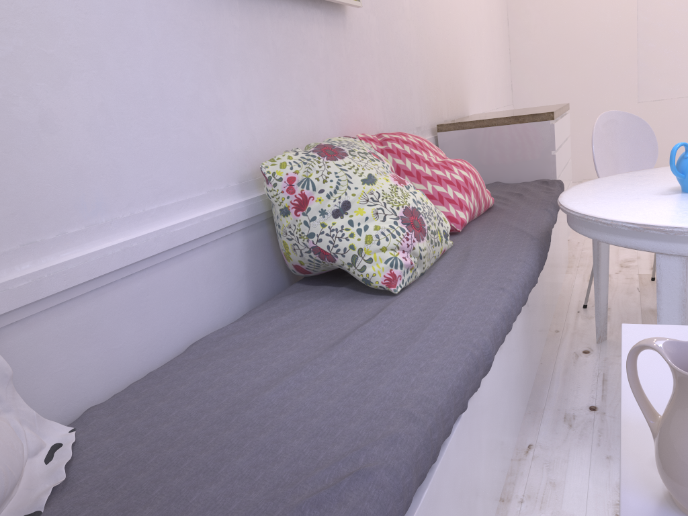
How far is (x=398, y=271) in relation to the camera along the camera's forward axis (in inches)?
65.1

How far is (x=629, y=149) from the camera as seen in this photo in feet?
8.83

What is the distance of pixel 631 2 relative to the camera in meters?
5.47

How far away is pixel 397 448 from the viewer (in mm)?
927

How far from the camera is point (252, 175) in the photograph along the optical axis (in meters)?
1.85

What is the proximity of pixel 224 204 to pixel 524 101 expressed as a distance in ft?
16.8

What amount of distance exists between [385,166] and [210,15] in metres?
0.68

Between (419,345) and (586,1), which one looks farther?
(586,1)

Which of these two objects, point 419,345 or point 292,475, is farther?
point 419,345

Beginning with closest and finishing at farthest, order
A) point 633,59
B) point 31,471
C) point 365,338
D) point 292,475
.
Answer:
point 292,475, point 31,471, point 365,338, point 633,59

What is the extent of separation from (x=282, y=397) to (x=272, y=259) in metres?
0.85

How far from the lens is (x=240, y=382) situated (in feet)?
4.05

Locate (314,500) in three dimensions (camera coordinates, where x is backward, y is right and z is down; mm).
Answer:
(-815, -41, 332)

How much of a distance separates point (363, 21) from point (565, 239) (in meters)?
1.56

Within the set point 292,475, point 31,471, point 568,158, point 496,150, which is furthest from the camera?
point 568,158

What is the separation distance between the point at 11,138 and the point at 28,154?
43mm

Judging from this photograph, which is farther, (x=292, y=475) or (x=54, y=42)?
(x=54, y=42)

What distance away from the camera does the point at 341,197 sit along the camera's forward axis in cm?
173

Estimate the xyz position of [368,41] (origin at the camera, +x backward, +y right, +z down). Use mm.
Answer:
(-2694, 111, -980)

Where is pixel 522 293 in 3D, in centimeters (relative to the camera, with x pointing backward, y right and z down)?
(-163, 49, 10)

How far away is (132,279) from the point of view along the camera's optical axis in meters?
1.39

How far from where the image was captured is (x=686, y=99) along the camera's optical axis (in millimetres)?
5501

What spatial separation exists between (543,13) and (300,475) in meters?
5.95
